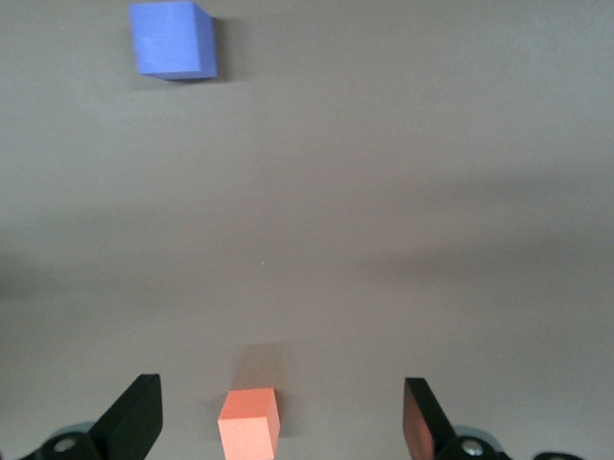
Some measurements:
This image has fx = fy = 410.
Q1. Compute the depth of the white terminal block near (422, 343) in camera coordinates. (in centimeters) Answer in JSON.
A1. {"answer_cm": null}

